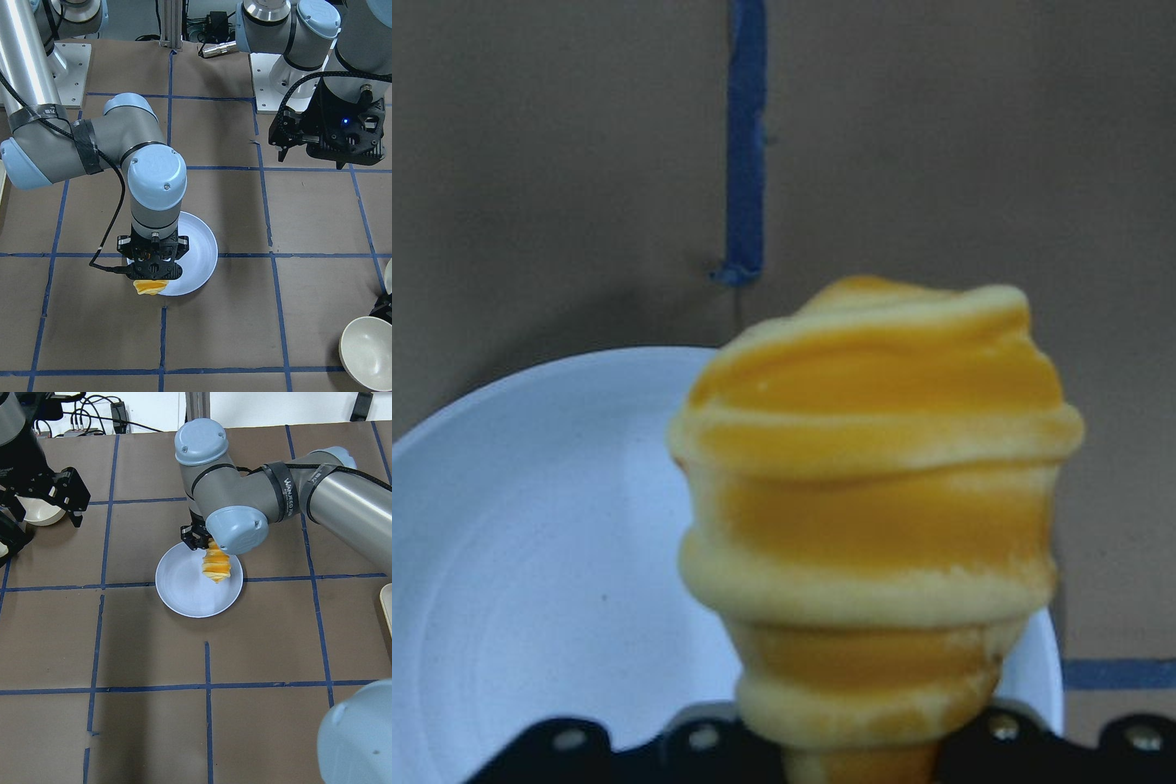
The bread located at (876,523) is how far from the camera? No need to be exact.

Judging by eye, the bread located at (876,523) is 10 centimeters from the camera.

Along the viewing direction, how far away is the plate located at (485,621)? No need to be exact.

The z-distance from the camera to the plate located at (485,621) is 21 centimeters.

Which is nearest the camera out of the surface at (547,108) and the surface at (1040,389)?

The surface at (547,108) and the surface at (1040,389) differ in depth, and the closer of them is the surface at (1040,389).

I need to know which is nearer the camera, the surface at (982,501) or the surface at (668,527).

Between the surface at (982,501) and the surface at (668,527), the one that comes first in depth is the surface at (982,501).

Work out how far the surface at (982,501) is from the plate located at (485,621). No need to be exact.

Between the surface at (982,501) and the plate located at (485,621), the distance is 16 centimeters.

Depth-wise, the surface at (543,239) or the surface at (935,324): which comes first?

Of the surface at (543,239) and the surface at (935,324), the shallower in depth is the surface at (935,324).

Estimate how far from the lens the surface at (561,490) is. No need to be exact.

The depth of the surface at (561,490) is 20 centimeters.

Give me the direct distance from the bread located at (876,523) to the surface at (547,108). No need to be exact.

The distance of the bread located at (876,523) from the surface at (547,108) is about 15 centimeters.

